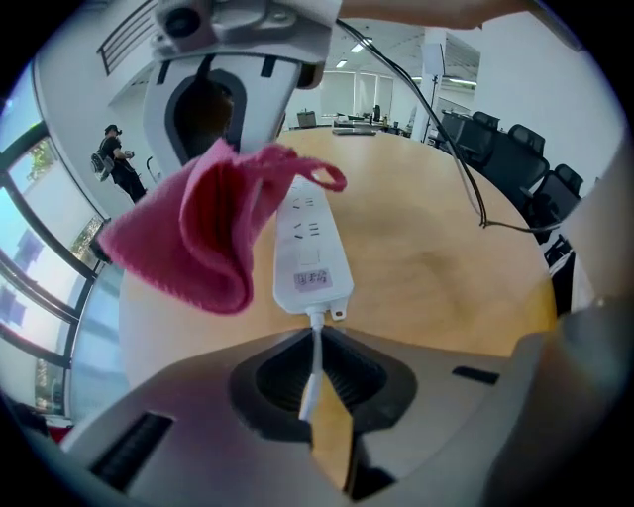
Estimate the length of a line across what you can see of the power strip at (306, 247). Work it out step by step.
Actual size ≈ 5.6 cm
Edges: (276, 247), (343, 249)
Size in pixels = √((343 − 276)² + (249 − 247)²) = 67 px
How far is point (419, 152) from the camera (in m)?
0.375
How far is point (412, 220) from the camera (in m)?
0.194
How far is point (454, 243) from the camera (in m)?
0.169
